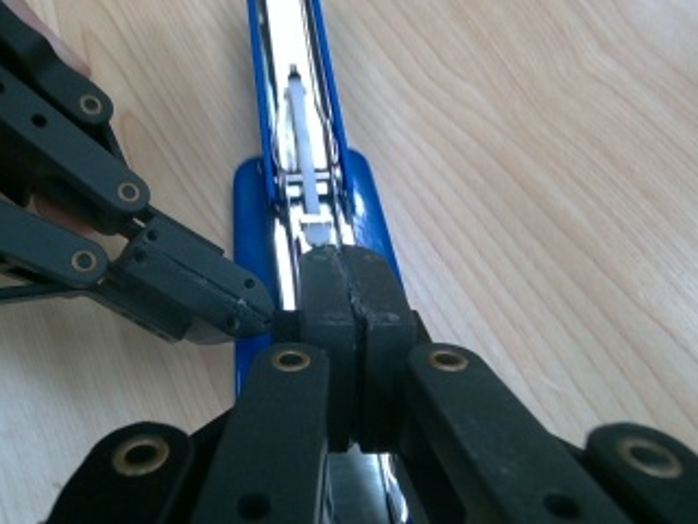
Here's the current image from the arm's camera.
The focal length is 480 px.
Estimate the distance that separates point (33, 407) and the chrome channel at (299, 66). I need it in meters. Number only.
0.136
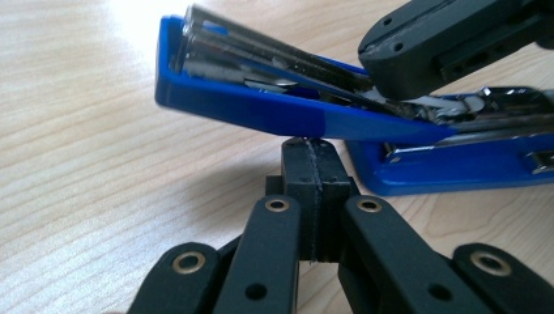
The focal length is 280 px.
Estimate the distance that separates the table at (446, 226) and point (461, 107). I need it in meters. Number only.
0.053
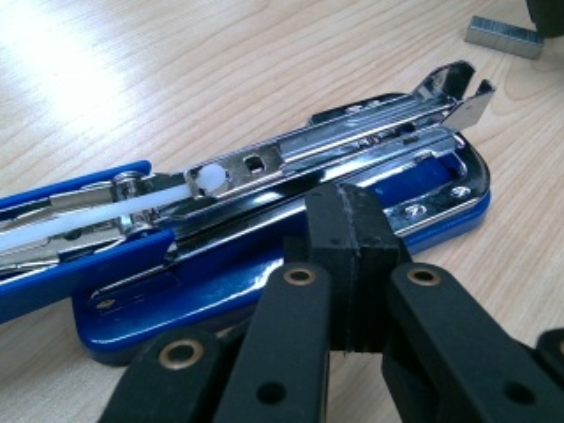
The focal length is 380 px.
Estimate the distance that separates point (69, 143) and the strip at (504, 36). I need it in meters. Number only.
0.203
